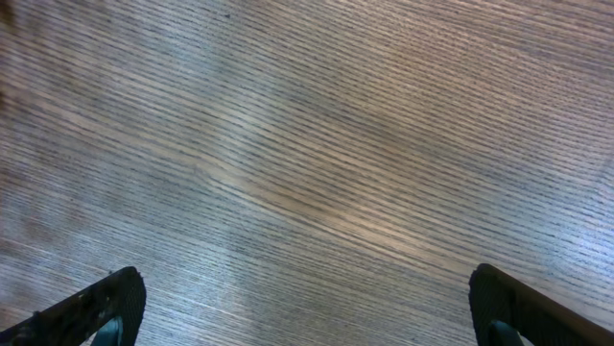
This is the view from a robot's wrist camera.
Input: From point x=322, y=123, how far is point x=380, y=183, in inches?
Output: Estimated: 1.4 in.
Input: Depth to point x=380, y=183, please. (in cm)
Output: 13.8 cm from the camera.
